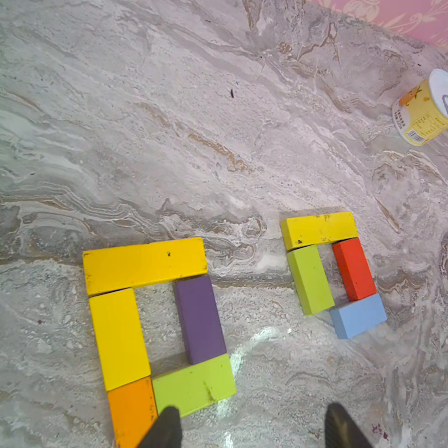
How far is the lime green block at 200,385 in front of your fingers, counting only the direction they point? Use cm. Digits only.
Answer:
10.2
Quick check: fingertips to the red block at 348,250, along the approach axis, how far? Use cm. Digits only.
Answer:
23.3
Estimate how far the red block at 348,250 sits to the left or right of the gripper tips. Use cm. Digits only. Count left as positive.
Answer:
-10.2
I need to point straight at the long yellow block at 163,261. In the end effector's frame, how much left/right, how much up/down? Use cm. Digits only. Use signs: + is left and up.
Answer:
7.1, -3.5
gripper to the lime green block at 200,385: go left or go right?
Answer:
left
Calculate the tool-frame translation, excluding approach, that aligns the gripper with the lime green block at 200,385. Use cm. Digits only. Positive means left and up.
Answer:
4.0, -10.7
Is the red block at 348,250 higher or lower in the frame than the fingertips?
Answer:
higher
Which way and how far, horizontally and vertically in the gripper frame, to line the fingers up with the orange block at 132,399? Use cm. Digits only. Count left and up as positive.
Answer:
8.3, -9.8
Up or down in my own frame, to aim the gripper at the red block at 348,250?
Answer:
down
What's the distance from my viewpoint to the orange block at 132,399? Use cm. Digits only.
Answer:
21.4
